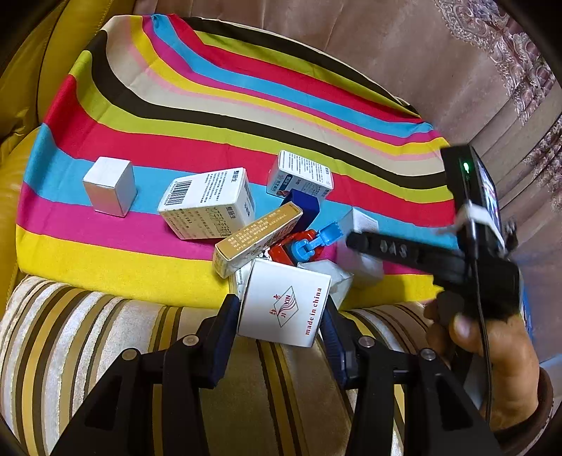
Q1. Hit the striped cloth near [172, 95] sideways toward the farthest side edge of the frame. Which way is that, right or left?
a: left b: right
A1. b

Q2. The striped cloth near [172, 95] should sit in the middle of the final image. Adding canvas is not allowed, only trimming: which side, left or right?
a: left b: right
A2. b

